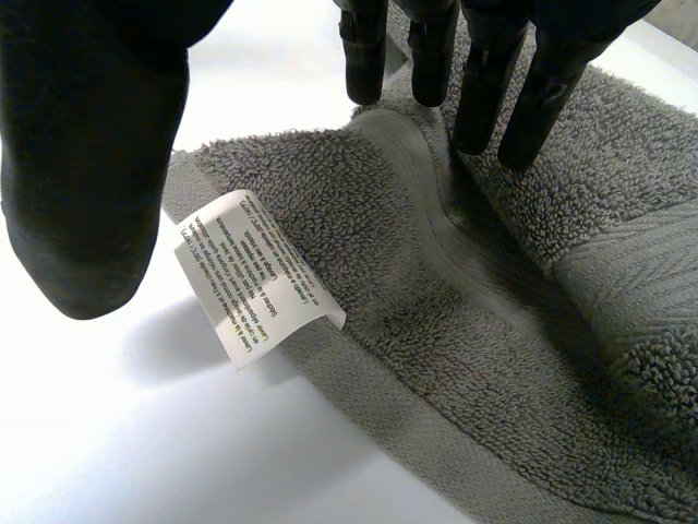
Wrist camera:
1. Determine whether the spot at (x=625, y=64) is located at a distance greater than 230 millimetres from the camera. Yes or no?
Yes.
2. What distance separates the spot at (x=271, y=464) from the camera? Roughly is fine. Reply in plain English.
The distance between the camera and the spot at (x=271, y=464) comes out to 127 millimetres.
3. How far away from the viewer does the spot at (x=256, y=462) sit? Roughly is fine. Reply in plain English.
The spot at (x=256, y=462) sits 126 millimetres from the camera.
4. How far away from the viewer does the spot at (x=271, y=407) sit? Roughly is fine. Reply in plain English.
From the look of it, the spot at (x=271, y=407) is 135 millimetres from the camera.
